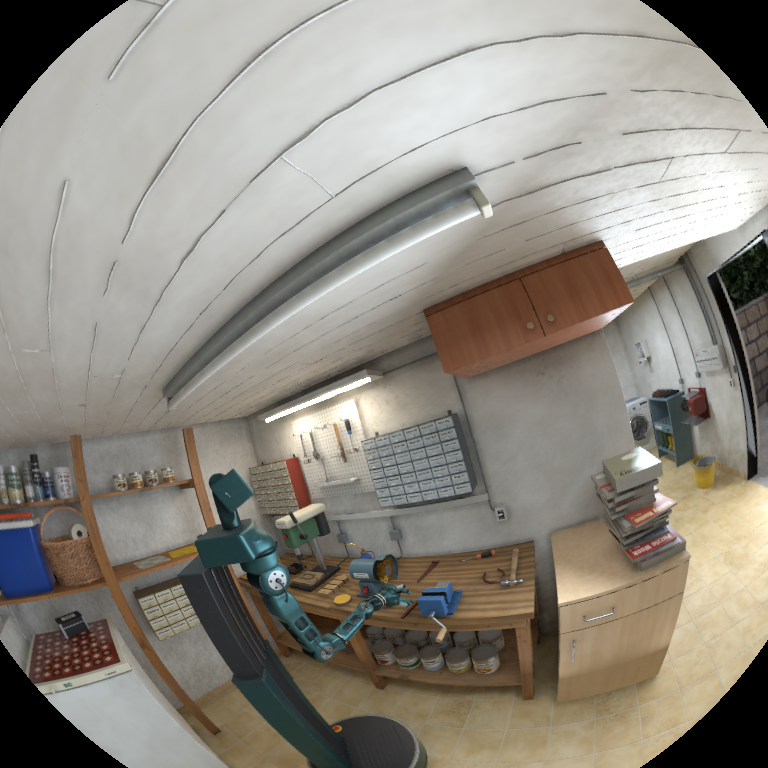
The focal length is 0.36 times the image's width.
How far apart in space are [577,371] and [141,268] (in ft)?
5.37

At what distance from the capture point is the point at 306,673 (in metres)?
1.21

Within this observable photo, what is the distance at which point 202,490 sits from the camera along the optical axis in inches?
54.55

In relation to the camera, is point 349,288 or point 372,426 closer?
point 349,288

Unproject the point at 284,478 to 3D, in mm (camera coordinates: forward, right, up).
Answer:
(1863, -726, -690)

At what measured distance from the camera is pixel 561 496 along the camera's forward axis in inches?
46.13

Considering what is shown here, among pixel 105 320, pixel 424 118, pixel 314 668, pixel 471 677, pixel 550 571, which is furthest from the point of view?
pixel 314 668

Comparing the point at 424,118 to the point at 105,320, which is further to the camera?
the point at 105,320

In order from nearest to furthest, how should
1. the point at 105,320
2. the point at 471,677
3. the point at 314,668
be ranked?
the point at 105,320 < the point at 471,677 < the point at 314,668

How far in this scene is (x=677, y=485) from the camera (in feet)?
5.59

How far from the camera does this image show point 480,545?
1355 millimetres

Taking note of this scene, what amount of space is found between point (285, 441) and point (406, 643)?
5.742 feet

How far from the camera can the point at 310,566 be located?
5.564 ft

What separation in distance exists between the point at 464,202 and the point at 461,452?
115.2 centimetres

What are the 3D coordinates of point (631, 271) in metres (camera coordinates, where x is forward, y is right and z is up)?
(1.640, 2.213, 1.006)

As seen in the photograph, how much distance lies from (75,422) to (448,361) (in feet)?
5.75

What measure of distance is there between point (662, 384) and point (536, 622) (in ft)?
12.26

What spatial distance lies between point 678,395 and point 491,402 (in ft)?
10.41

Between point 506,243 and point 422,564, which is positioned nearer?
point 506,243

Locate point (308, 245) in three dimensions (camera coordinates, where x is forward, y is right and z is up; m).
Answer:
(0.478, -0.146, 0.267)

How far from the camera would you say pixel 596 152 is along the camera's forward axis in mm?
304

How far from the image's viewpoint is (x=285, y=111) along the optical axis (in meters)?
0.19

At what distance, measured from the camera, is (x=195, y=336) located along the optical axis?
24.96 inches
